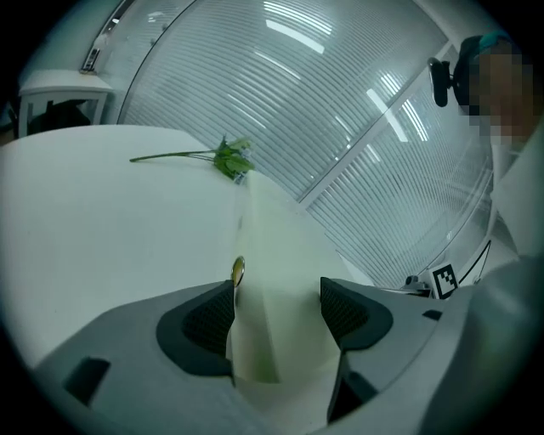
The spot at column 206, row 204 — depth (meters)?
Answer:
Its depth is about 0.202m.
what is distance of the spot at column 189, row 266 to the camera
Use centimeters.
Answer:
That's 11.8cm.
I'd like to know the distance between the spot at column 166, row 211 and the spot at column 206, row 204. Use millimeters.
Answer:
70mm
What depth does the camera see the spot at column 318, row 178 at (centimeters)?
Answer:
43.3cm from the camera.
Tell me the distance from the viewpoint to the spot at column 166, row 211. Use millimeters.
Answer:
I'd say 139mm.
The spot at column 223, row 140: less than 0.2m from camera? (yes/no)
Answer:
no
